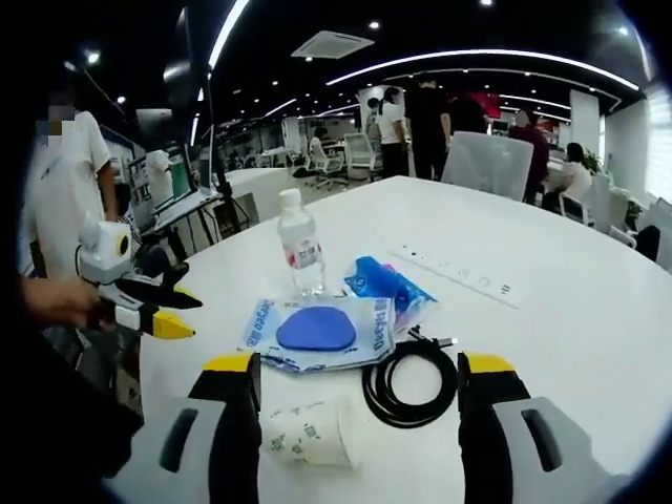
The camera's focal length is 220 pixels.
The straight-line distance between the white power strip at column 456, row 275 and the blue packet at column 379, row 281 is 155 millimeters.
From the lens, the blue packet at column 379, row 281 is about 359 millimeters away.
Looking through the camera, the white power strip at column 456, row 275 is about 391 millimeters away.
By my estimate, the point at column 491, row 219 is 589 millimeters from the camera.
The distance separating the point at column 288, row 371 and the point at column 527, row 309 is roughly 389 millimeters.
The point at column 523, row 216 lies at a distance from the point at column 491, row 219 of about 163 millimeters.
From the point at column 401, row 296 to the point at column 335, row 187 it is 3769 millimeters.
